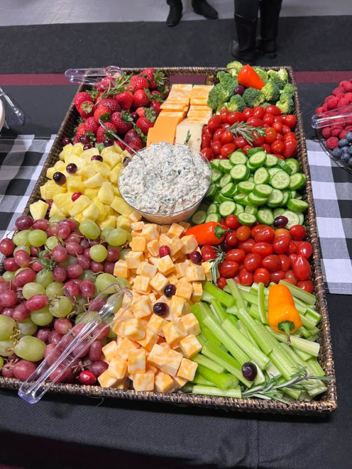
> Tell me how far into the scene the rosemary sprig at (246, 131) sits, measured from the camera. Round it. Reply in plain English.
In camera coordinates, the rosemary sprig at (246, 131) has a depth of 76 centimeters.
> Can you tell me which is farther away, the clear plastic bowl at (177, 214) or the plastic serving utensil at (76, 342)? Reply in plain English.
Between the clear plastic bowl at (177, 214) and the plastic serving utensil at (76, 342), the more distant from the lens is the clear plastic bowl.
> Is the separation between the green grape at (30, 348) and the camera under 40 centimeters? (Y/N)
N
